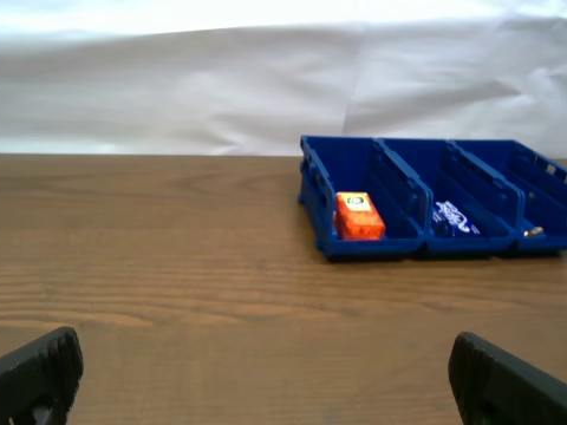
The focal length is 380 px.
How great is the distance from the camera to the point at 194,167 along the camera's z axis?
57.5cm

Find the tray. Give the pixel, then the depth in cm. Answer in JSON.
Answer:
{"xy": [372, 247], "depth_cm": 39.2}

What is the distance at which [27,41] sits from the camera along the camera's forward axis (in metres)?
0.491

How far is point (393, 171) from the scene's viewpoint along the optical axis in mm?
440

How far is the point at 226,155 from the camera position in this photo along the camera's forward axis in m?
0.620

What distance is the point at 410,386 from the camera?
0.289m

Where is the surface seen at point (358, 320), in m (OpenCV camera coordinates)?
(0.065, 0.095, 0.340)

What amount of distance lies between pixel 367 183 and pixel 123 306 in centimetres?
32.8

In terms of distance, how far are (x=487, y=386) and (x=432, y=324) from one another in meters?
0.289

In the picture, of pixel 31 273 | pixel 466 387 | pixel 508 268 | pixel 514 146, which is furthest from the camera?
pixel 514 146

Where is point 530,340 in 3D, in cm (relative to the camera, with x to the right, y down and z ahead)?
(21.2, 11.0, 34.1)

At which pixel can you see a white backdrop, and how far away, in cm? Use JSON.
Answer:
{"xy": [243, 83], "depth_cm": 56.0}

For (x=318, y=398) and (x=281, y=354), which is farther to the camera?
(x=281, y=354)

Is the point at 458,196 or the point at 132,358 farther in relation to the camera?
the point at 458,196

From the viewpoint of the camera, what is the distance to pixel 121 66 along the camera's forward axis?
0.524 meters

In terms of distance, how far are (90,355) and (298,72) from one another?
1.491 ft

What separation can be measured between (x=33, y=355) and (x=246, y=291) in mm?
284

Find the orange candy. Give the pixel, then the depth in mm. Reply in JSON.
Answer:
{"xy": [359, 215], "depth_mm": 404}

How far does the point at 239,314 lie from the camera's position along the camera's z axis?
33.3cm

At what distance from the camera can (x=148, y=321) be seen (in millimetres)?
314
